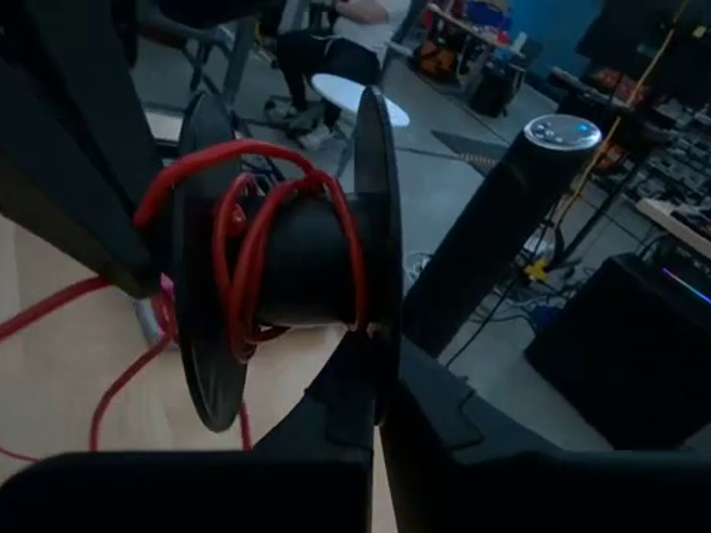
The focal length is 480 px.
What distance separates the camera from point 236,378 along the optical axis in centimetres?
11.5

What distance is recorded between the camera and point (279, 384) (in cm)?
42.2

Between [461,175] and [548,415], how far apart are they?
7.330 feet

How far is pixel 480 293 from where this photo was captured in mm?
1023

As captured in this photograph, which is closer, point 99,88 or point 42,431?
point 99,88

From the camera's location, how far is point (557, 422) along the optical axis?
6.119 feet

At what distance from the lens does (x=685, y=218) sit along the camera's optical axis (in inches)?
79.42

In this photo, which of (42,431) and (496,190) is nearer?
(42,431)

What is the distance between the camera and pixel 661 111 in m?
2.185

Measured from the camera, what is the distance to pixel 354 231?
106 mm

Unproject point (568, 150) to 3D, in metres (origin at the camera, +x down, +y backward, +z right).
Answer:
(-0.194, -0.824, 0.354)

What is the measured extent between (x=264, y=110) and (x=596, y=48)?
185.9cm

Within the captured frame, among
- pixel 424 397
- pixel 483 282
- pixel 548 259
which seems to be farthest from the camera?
pixel 548 259

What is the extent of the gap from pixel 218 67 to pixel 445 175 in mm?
1729

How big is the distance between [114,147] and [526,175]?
2.824 ft

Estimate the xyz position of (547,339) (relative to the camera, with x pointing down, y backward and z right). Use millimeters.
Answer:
(302, -2012, 782)

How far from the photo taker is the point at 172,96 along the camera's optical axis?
105.54 inches

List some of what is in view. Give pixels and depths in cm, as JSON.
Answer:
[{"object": "raised black plastic spool", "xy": [294, 267], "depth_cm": 10.7}]
